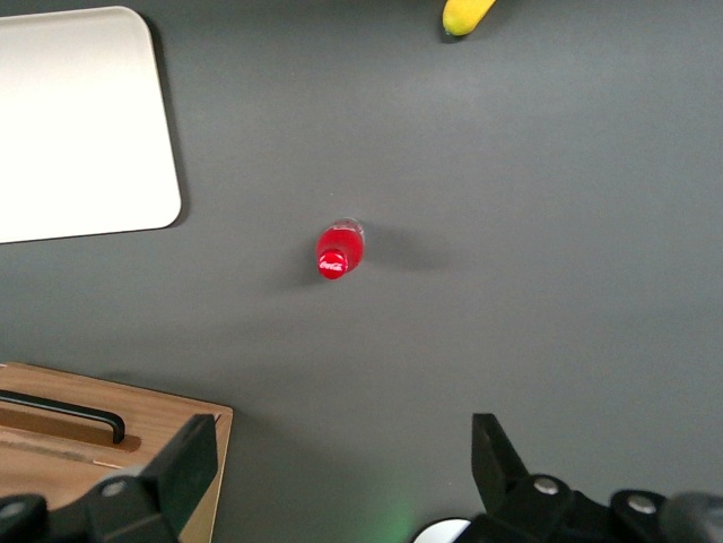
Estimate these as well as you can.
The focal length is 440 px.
the cap at (332,263) width estimate: 2.8 cm
depth to the cap at (332,263): 40.8 cm
